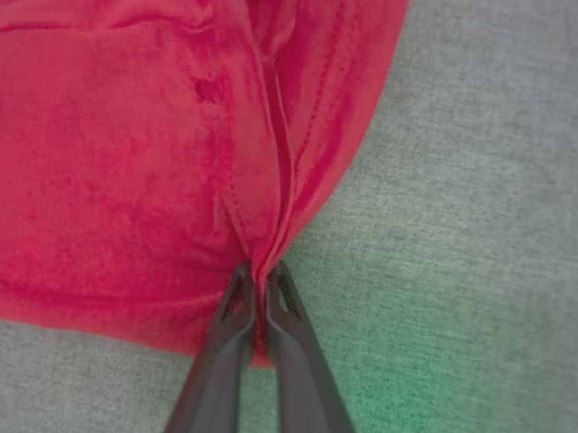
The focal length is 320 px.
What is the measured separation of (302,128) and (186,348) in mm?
73

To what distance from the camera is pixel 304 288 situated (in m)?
0.098

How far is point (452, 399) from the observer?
0.100 meters

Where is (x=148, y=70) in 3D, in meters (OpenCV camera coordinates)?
(-0.043, -0.045, 0.093)

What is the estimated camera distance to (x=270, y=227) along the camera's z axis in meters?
0.092

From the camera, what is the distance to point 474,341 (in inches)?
3.96

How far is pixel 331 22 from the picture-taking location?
0.096m

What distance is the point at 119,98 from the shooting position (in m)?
0.093

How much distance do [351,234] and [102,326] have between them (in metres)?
0.080

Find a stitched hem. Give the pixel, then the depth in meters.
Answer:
(315, 108), 0.096 meters

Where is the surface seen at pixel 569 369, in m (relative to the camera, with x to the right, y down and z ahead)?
(0.083, 0.045, 0.102)

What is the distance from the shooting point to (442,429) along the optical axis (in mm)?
100

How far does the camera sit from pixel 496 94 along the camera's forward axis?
0.105 m

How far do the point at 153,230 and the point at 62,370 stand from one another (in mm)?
56

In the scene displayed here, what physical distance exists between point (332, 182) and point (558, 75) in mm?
80
